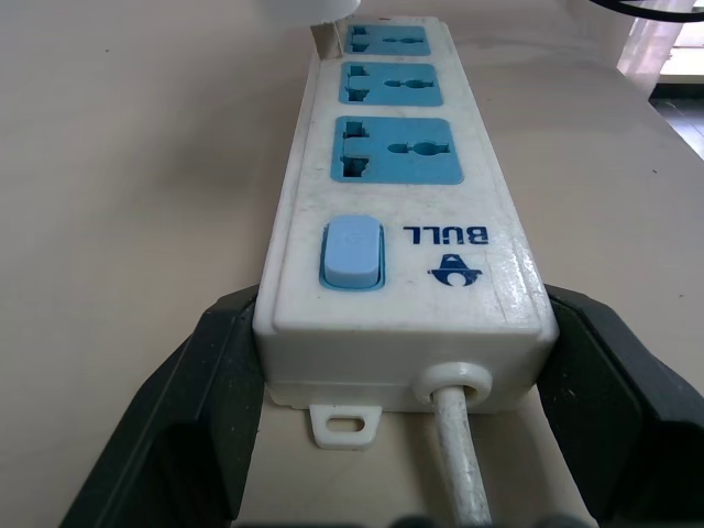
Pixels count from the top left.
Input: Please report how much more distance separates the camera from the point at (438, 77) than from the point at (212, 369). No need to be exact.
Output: 8 cm
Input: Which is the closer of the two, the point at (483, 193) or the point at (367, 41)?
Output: The point at (483, 193)
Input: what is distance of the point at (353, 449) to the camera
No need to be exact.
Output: 10 cm
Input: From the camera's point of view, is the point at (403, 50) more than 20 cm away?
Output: No
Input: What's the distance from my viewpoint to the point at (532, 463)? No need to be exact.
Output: 9 cm
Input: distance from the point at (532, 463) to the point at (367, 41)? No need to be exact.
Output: 16 cm
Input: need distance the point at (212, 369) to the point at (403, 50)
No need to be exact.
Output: 15 cm
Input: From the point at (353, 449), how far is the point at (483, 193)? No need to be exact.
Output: 7 cm
